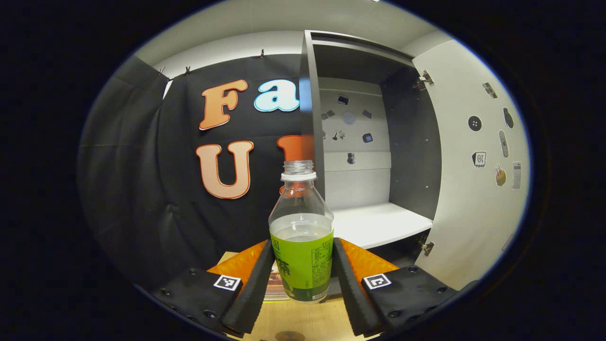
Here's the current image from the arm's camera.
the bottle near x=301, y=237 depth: 10.6cm
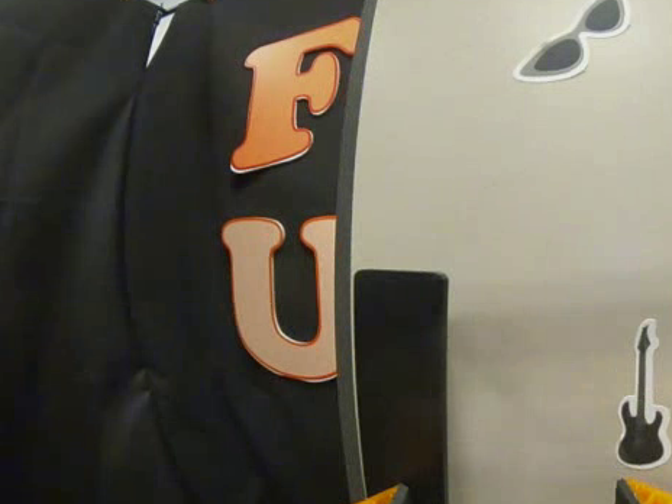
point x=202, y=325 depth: 96.6cm
